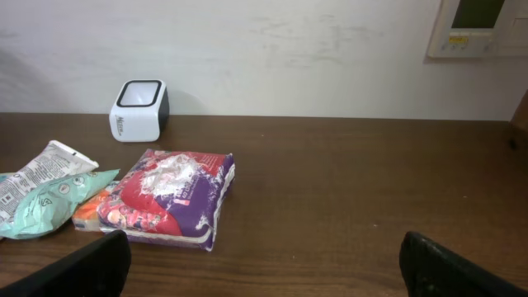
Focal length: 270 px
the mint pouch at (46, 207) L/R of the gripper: Left.
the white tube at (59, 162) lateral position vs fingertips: 291 mm to the left.
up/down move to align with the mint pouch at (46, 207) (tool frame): 109 mm down.
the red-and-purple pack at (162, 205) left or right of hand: Left.
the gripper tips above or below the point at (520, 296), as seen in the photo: Above.
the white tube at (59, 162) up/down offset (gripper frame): 105 mm down.
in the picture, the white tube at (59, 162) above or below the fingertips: Above.
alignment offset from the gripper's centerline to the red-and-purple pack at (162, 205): 103 mm to the left / 97 mm down.
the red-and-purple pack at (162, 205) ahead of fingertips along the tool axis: 153 mm.
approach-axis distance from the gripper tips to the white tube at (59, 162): 262 mm.
